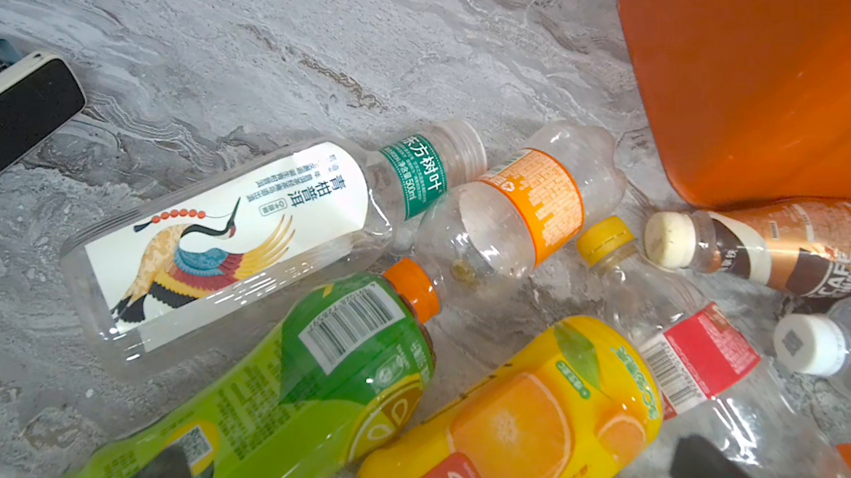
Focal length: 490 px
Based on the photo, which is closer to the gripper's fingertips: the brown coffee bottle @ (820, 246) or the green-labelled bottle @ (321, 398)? green-labelled bottle
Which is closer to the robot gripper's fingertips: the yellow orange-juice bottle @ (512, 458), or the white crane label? yellow orange-juice bottle
